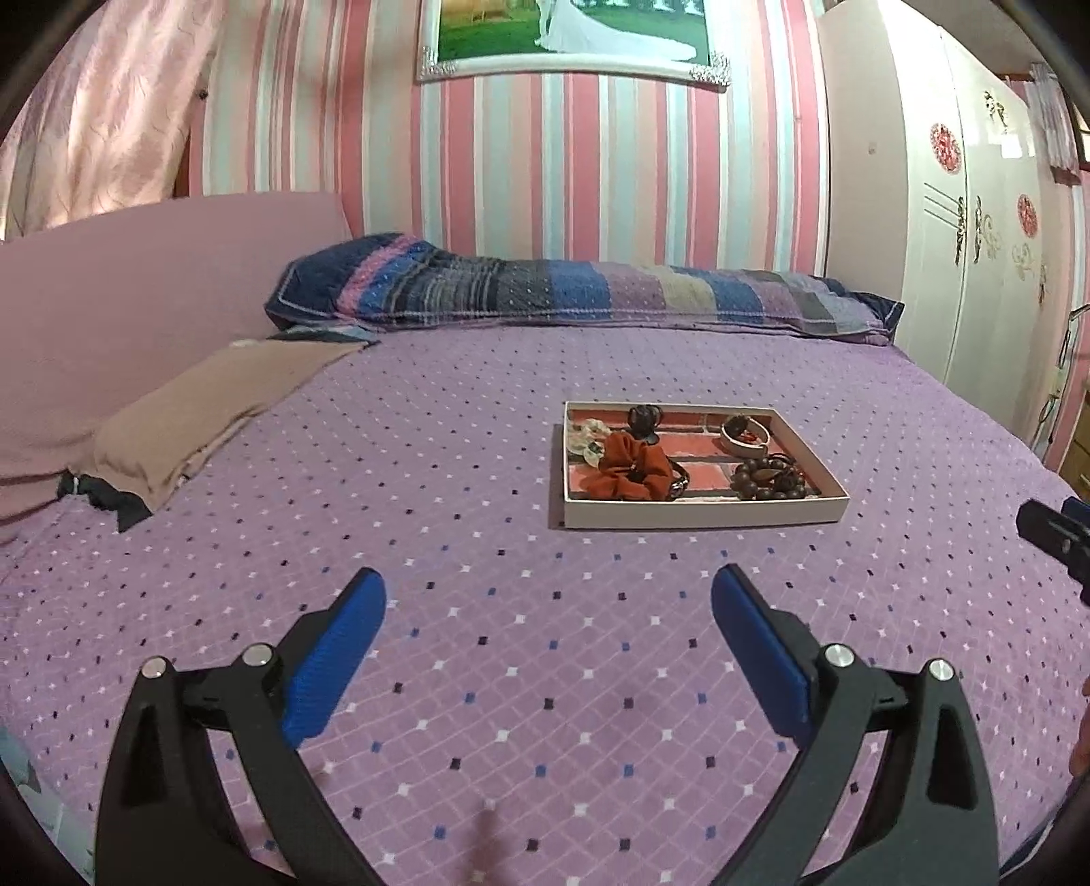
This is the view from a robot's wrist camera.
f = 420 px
Query: how wide would u say the orange scrunchie at 626,456 is
In cm, please. Answer in a sentence.
Result: The real-world width of the orange scrunchie at 626,456 is close to 8.2 cm.
Query: Of the purple dotted bedspread at 550,711 and the orange scrunchie at 626,456, which has the smaller depth? Answer in a sentence.
Result: Comparing how far the purple dotted bedspread at 550,711 and the orange scrunchie at 626,456 are from the camera, the nearer is the purple dotted bedspread.
